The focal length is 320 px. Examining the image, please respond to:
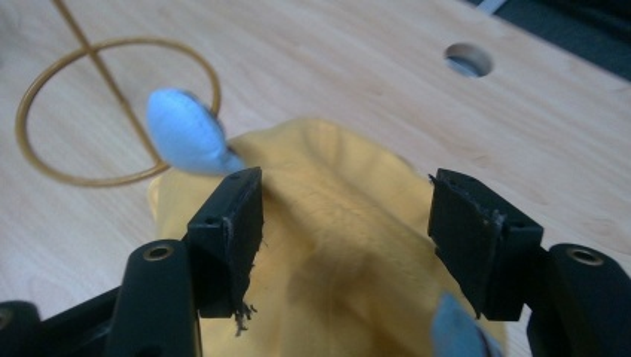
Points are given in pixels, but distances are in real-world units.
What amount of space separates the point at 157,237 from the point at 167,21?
23.5cm

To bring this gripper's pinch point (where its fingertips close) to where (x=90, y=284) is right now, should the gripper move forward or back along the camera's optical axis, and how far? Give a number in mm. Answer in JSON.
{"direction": "forward", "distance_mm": 95}

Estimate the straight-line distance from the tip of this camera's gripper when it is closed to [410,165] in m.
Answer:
0.159

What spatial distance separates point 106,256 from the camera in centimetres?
21.7

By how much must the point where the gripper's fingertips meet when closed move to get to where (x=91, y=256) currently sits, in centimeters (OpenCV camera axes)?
(-15.9, 4.6, 10.4)

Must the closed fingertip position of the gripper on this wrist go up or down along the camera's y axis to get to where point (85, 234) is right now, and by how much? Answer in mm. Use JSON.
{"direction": "down", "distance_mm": 32}

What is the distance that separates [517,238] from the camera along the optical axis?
0.069 metres

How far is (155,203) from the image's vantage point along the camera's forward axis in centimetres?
22.9

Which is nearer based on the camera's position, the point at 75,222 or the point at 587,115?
the point at 75,222

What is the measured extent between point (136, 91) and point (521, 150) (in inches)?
13.46

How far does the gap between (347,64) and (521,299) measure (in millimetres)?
279

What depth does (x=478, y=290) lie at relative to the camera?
77mm

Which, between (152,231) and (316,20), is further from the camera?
(316,20)

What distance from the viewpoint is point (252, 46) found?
0.318 m

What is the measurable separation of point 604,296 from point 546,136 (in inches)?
11.44

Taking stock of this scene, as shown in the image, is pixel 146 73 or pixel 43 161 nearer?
pixel 43 161

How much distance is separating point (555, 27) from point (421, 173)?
1.534 m

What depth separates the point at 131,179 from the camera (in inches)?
9.53

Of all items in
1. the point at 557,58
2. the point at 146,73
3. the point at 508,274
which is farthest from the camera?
the point at 557,58

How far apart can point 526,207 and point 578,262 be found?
22.4 centimetres

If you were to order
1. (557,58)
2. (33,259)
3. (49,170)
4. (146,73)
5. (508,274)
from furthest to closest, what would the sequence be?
(557,58)
(146,73)
(49,170)
(33,259)
(508,274)

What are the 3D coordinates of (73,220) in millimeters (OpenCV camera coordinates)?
(-170, 30, 226)

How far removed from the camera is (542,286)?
0.222 feet

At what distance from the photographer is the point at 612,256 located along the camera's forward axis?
24.0cm

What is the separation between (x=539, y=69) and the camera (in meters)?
0.331

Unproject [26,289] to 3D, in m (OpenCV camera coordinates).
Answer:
(-0.184, 0.071, 0.204)

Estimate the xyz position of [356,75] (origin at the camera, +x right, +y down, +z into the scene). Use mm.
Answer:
(40, -99, 309)
